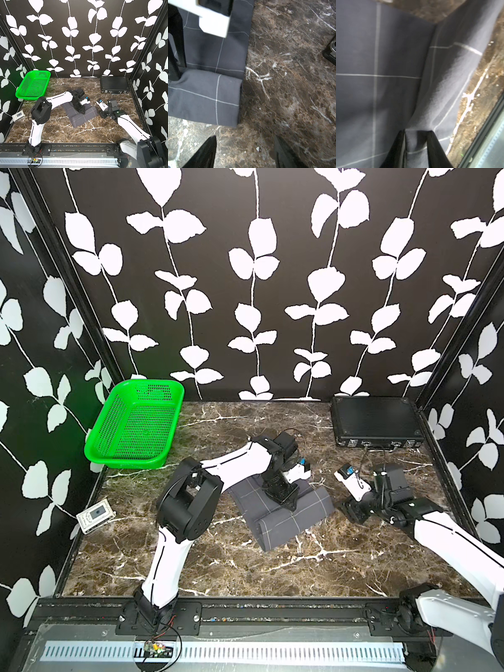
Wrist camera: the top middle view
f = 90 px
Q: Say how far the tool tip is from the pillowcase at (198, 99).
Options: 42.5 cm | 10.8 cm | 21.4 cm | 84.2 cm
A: 10.8 cm
